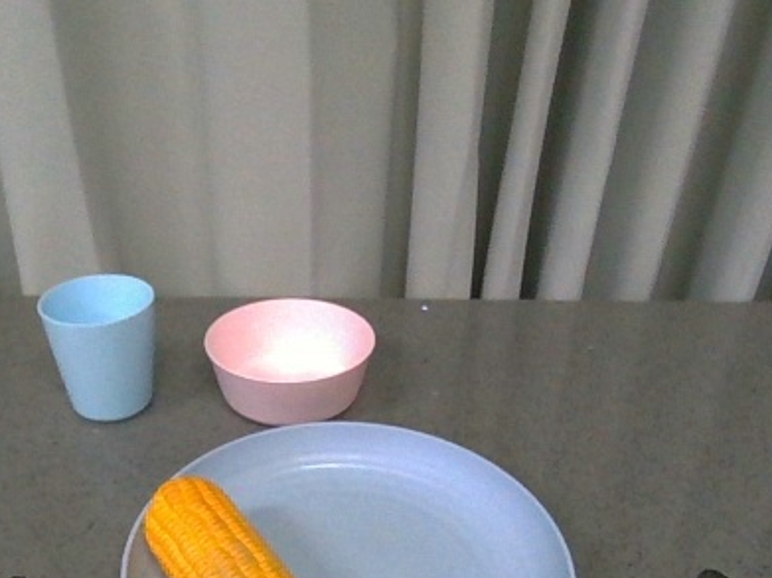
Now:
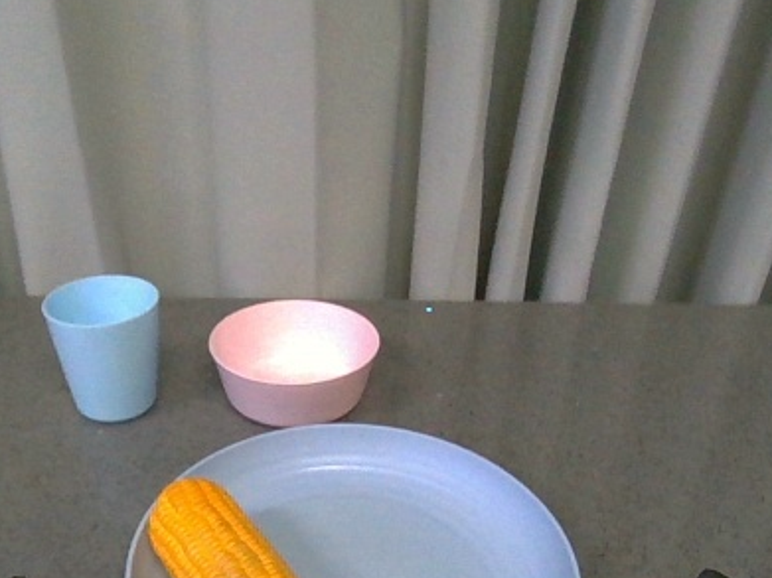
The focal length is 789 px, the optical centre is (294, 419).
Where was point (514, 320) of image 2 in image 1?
[510, 318]
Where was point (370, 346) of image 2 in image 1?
[365, 344]
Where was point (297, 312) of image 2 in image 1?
[292, 311]
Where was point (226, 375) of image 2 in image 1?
[221, 374]
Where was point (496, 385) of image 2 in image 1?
[492, 383]
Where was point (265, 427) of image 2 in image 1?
[261, 425]
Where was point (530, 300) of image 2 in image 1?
[525, 298]
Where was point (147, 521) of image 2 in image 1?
[142, 520]
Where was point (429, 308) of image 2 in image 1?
[425, 307]
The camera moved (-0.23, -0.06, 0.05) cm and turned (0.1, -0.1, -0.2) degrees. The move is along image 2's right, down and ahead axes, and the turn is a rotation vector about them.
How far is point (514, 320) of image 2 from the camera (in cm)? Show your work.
In image 1: (510, 318)
Lens distortion: small
With the camera's turn undone = (510, 318) rotated by (-0.1, 0.1, 0.2) degrees = (512, 320)
Shift in x = 512 - 514 = -2 px, too small to triangulate
Depth ≈ 68.3 cm
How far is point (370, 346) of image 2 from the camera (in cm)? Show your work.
In image 1: (365, 344)
Lens distortion: small
With the camera's turn undone = (365, 344) rotated by (-0.1, 0.1, 0.2) degrees = (367, 346)
Shift in x = 367 - 370 = -3 px, too small to triangulate
Depth ≈ 55.2 cm
